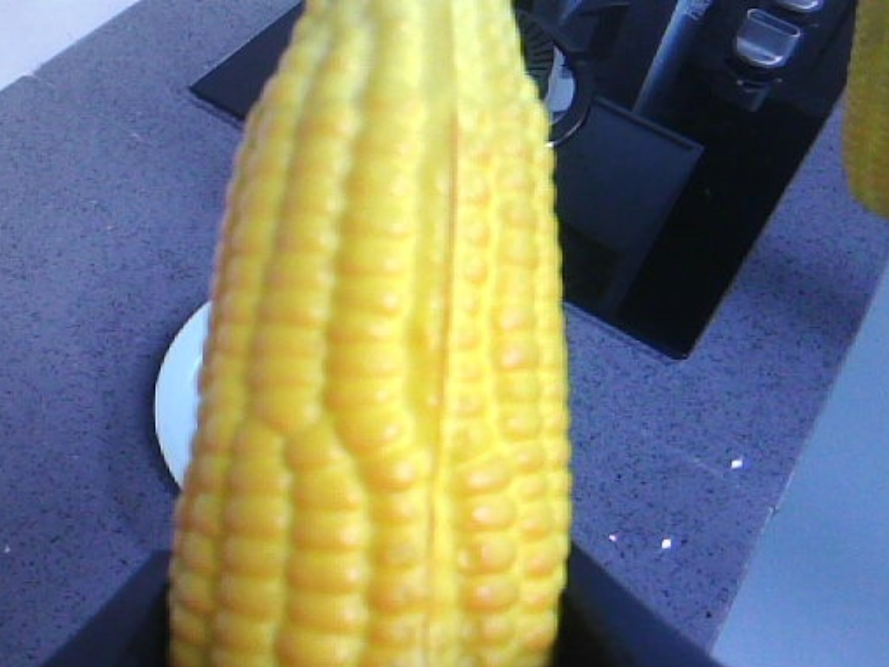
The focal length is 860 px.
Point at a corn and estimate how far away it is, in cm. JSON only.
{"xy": [371, 549], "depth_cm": 8.4}
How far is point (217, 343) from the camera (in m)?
0.094
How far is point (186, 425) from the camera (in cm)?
47.9
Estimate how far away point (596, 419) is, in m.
0.517
